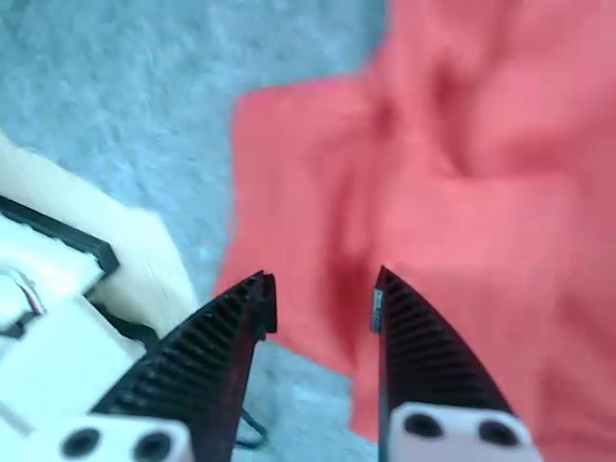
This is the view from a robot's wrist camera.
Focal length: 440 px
Relative to the camera, the point at (x=14, y=244) sits at a depth of 17 cm.
From the lens, the point at (x=262, y=228) is about 16 cm away.
The distance from the point at (x=262, y=228) to the point at (x=14, y=244) is 10 cm.
From the look of it, the point at (x=74, y=228) is 18 cm from the camera.
The point at (x=331, y=166) has a depth from the camera of 14 cm.
